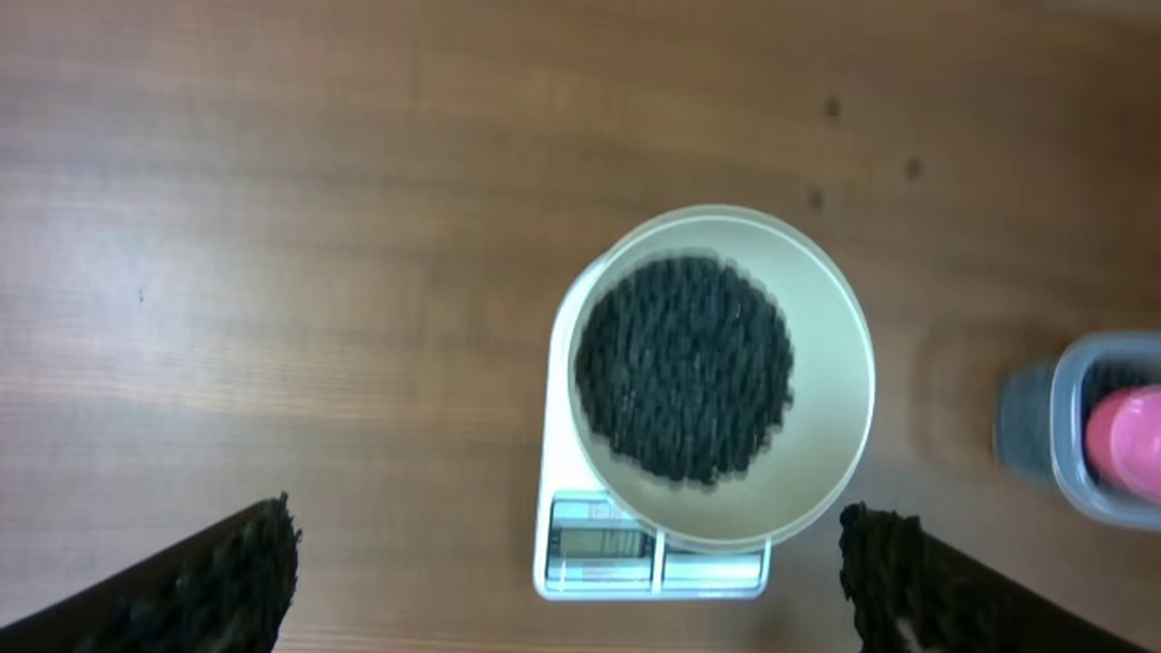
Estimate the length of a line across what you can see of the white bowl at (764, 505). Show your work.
Actual size ≈ 16.9 cm
Opposite edges: (721, 205), (721, 550)
Size in the image = 550 − 205 = 345 px
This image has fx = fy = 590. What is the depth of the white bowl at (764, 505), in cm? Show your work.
Distance = focal length × actual size / size in the image = 590 × 16.9 / 345 = 28.9 cm
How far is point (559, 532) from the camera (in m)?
0.348
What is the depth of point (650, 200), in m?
0.401
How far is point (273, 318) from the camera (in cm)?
34.7
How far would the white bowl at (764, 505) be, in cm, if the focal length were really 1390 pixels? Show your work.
Distance = focal length × actual size / size in the image = 1390 × 16.9 / 345 = 68.1 cm
